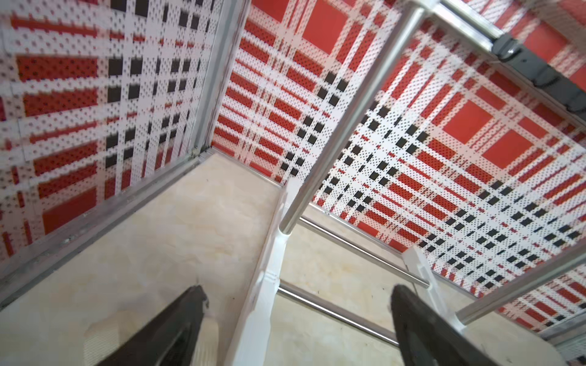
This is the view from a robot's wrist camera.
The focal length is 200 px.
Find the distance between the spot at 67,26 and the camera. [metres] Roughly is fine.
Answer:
0.19 metres.
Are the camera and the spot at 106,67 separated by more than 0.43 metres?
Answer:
No.
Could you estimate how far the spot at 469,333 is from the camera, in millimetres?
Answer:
470 millimetres.
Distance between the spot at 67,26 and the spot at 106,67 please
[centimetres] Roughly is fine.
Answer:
5 centimetres.
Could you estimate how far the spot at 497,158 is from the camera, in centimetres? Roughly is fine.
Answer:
48 centimetres.
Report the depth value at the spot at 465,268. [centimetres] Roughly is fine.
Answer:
64 centimetres.
